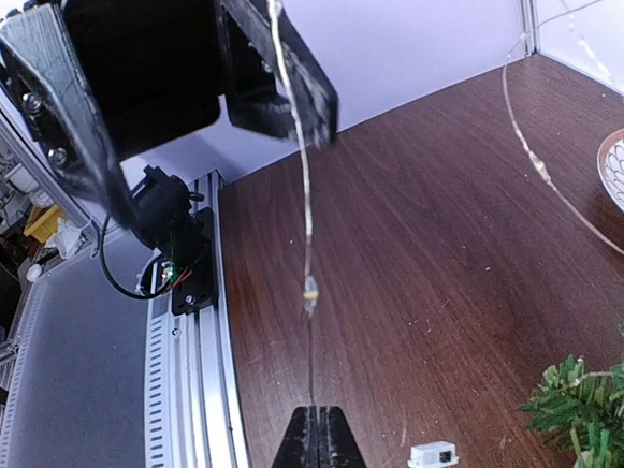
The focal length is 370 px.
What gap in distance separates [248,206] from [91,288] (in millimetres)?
333

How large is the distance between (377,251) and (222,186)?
36.5 centimetres

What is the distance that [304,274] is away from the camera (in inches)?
16.89

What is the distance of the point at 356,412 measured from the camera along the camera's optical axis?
0.297 m

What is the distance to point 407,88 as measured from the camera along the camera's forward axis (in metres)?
0.645

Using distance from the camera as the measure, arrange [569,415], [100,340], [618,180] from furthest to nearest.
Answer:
[100,340] > [618,180] > [569,415]

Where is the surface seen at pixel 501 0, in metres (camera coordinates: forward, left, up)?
(0.557, -0.379, 0.466)

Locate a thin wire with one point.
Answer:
[306,243]

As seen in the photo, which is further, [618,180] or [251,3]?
[618,180]

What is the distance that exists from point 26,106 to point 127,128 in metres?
0.042

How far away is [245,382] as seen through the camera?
356 millimetres

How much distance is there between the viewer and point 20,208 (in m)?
0.957

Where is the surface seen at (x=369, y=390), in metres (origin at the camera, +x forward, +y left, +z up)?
(0.308, -0.052, -0.142)

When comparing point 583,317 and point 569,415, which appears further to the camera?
point 583,317

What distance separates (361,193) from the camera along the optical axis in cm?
48.8

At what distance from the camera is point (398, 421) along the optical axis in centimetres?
27.9

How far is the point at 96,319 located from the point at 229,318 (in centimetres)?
26.8

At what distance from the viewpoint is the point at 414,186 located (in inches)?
18.19
